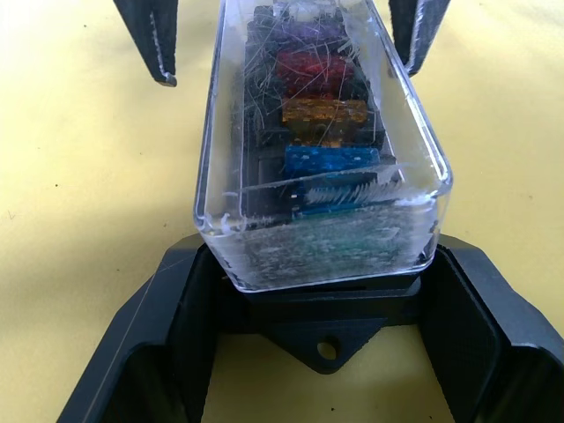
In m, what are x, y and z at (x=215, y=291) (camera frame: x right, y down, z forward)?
(-0.014, 0.017, 0.074)

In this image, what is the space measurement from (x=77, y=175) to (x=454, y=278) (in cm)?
12.2

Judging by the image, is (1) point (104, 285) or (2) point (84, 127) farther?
(2) point (84, 127)

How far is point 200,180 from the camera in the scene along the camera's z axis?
0.069 metres

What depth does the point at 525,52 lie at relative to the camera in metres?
0.170

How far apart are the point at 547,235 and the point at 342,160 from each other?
0.077 m

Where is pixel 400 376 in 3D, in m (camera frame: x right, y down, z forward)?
(0.029, 0.040, 0.083)

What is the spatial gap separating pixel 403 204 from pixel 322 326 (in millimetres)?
31

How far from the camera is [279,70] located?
0.101 m

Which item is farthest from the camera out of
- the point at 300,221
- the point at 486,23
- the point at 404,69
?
the point at 486,23

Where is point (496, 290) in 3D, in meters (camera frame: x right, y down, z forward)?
(0.040, 0.015, 0.063)

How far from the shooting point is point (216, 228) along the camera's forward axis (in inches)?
2.49

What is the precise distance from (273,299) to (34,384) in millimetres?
64

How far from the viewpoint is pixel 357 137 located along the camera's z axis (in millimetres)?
86

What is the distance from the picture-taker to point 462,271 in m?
0.066

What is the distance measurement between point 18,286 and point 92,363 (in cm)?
6.0

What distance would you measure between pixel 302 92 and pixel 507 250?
0.250 ft

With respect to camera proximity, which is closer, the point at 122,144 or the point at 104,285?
the point at 104,285

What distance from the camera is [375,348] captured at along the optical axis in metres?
0.086

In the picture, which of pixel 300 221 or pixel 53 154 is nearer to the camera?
pixel 300 221

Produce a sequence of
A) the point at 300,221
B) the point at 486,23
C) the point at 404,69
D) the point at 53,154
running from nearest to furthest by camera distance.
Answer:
the point at 300,221
the point at 404,69
the point at 53,154
the point at 486,23

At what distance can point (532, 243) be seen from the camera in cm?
10.3

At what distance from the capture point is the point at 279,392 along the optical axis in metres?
0.081
